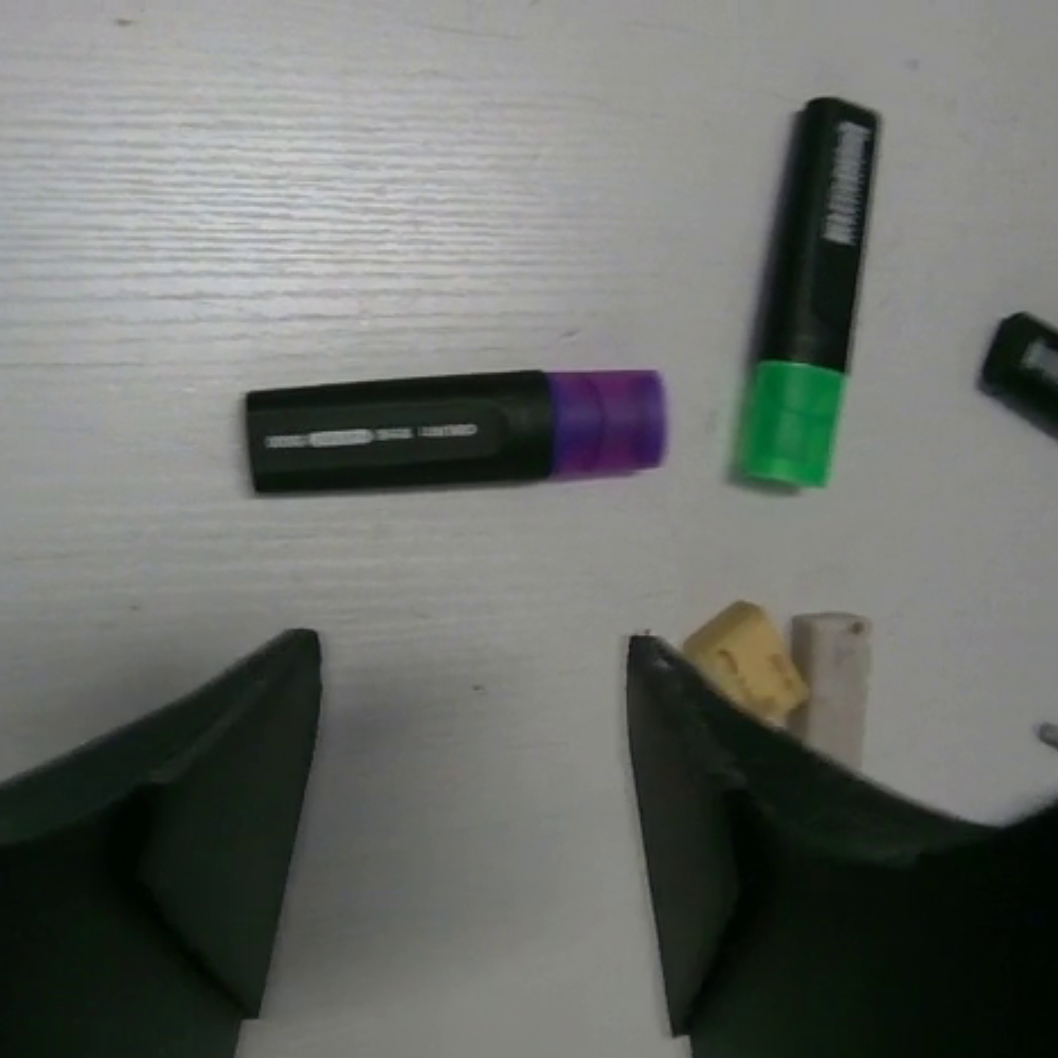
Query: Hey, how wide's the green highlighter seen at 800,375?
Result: 22 millimeters
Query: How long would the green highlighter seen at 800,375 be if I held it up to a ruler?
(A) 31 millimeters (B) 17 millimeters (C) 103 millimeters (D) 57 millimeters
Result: C
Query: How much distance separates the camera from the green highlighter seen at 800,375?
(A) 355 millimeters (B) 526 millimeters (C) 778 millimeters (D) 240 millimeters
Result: D
